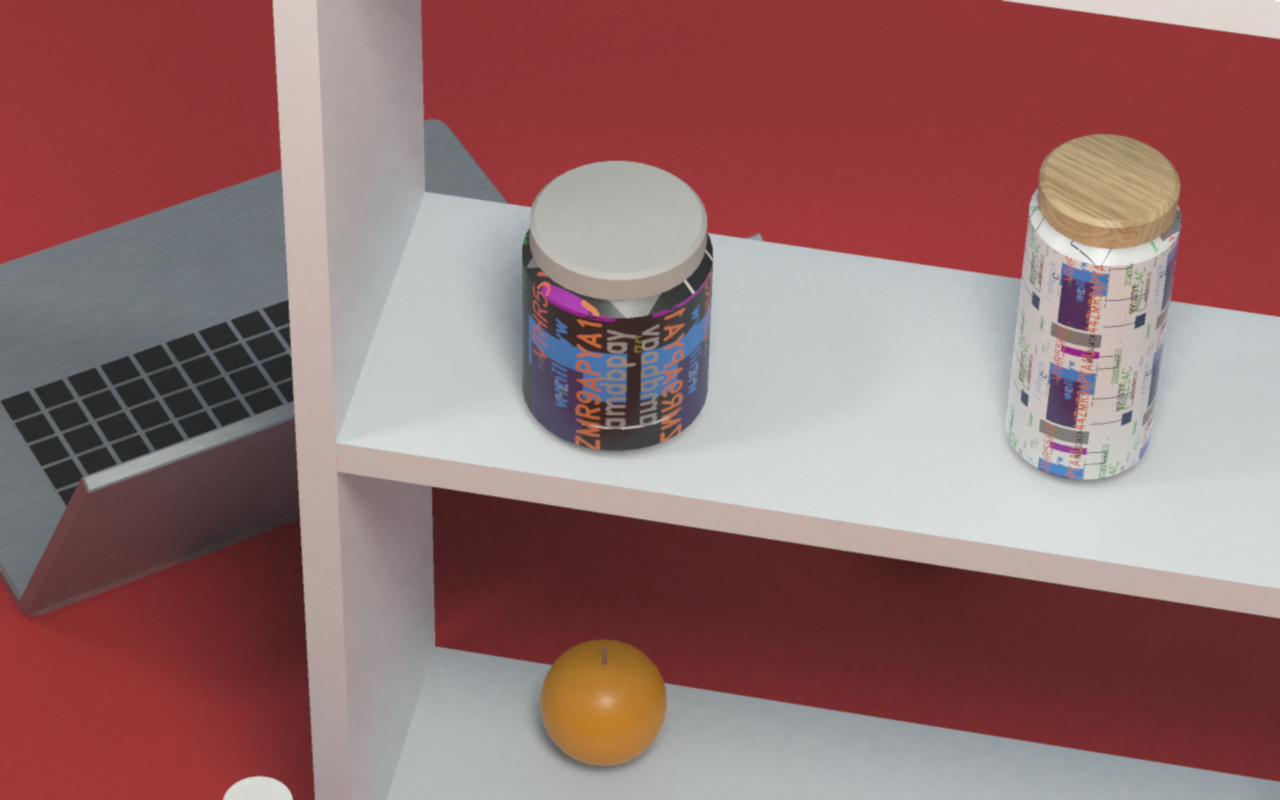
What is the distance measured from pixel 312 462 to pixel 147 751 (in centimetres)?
33.6

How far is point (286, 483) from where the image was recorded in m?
2.11

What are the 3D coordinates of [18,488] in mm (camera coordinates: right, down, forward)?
(-320, 46, 2201)

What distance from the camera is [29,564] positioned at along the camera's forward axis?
2.16m

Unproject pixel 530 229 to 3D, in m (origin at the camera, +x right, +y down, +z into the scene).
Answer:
(-0.045, -0.070, 1.746)

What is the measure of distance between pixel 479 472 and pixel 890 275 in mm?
214

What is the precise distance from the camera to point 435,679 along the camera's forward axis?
2.10 m

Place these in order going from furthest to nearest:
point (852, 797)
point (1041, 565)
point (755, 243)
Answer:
point (852, 797), point (755, 243), point (1041, 565)

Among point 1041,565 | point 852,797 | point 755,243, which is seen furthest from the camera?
point 852,797

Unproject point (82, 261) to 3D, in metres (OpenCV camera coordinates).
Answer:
(-0.303, -0.075, 2.325)

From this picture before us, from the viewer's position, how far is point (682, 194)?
5.769ft

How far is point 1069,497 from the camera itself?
70.12 inches

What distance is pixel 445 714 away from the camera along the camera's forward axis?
6.853 ft

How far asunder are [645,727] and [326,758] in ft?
0.57

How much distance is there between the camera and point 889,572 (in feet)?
7.17

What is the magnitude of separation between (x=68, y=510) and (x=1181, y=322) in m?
0.53

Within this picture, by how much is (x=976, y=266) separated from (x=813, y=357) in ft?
1.74

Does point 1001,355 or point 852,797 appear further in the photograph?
point 852,797

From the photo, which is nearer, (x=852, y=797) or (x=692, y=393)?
(x=692, y=393)

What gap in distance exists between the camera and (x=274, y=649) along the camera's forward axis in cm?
214.0

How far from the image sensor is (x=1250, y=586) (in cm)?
174.8

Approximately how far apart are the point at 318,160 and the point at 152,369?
598 mm
